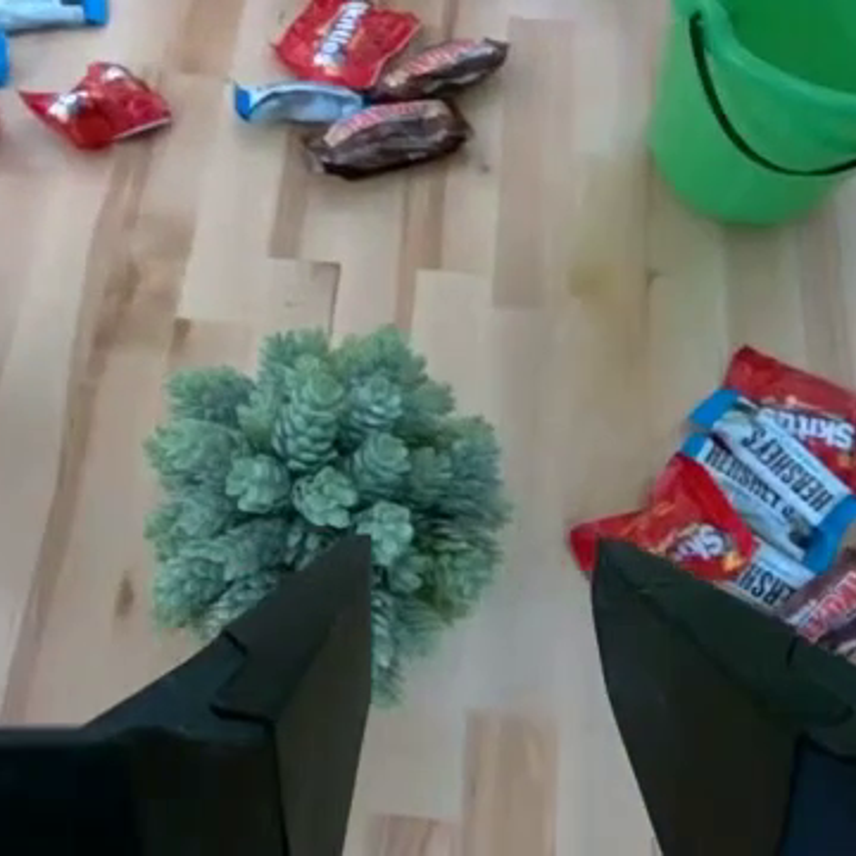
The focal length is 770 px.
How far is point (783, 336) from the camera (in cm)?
43.5
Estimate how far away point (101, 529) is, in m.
0.391
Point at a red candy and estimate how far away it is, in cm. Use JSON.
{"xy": [823, 412], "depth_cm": 41.0}
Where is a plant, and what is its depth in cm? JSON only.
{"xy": [310, 452], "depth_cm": 26.5}
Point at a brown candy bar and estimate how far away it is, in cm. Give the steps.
Location: (386, 139)
Edge pixels: (312, 155), (462, 118)
Span in pixels = sqrt((462 - 312)**2 + (155 - 118)**2) = 154 px
Physical span ~ 9.3 cm
Depth = focal length * physical span / span in pixels = 770 * 9.3 / 154 = 46.5 cm
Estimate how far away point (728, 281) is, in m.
0.446
